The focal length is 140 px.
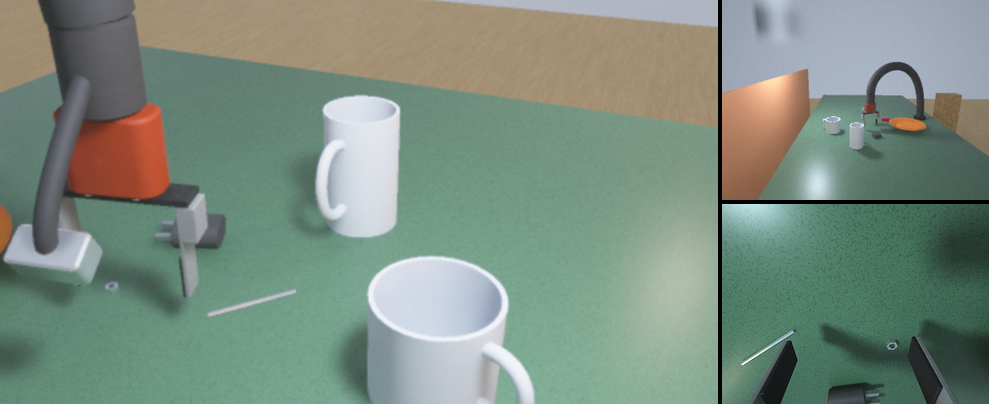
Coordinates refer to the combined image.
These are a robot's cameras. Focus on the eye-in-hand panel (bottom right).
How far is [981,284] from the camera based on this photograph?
11.4 cm

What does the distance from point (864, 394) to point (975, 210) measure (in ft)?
0.62

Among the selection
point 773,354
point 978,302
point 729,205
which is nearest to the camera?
point 729,205

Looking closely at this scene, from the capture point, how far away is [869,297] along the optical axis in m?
0.12

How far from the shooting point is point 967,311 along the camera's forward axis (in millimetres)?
127

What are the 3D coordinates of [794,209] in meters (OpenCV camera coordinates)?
(-0.036, -0.055, 0.083)

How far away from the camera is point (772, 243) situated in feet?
0.30

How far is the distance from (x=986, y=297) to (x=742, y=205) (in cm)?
18.7

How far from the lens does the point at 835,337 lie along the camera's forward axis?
0.14 meters

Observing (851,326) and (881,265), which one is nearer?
(881,265)

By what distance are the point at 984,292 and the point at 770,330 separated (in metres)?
0.19

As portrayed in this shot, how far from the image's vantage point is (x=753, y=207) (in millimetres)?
82

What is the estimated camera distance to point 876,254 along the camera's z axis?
0.322 ft

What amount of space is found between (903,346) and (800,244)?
130 mm

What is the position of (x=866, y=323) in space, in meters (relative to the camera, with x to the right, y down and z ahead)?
(0.010, 0.018, 0.129)

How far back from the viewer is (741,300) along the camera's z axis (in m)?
0.11

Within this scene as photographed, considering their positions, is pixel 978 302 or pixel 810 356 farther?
pixel 810 356
